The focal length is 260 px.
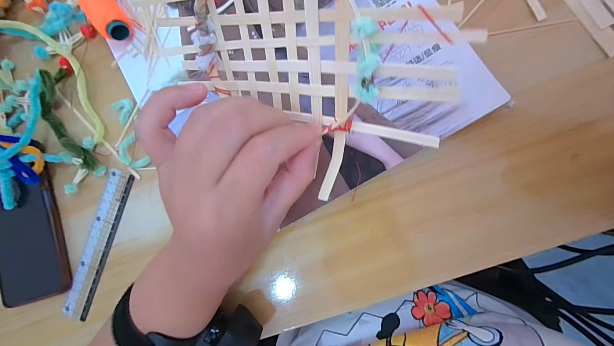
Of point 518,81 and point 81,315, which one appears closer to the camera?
point 518,81

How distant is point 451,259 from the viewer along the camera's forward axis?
225 mm

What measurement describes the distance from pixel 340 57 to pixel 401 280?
0.639ft

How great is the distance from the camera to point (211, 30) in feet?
0.501

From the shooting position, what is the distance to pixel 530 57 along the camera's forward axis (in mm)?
221

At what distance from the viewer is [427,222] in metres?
0.230

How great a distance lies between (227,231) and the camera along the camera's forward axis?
5.21 inches

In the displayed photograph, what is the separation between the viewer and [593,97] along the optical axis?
0.213 meters

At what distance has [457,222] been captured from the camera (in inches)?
8.89

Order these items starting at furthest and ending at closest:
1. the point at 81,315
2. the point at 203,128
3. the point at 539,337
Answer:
the point at 81,315
the point at 539,337
the point at 203,128

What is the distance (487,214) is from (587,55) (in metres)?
0.153

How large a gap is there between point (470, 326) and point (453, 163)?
131mm

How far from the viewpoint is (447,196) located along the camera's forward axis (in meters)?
0.229

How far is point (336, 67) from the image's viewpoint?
0.139m

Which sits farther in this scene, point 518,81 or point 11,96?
point 11,96

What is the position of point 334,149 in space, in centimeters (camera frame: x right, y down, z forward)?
(1.8, -1.5, 16.7)

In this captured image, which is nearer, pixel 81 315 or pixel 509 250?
pixel 509 250

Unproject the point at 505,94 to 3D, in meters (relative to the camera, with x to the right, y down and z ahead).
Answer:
(0.157, -0.062, 0.209)

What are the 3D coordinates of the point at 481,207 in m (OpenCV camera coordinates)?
(0.147, 0.029, 0.223)

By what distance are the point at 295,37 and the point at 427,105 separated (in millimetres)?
141

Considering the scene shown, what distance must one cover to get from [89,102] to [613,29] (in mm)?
480

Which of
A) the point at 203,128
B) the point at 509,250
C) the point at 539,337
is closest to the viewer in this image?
the point at 203,128

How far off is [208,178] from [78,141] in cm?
24.7
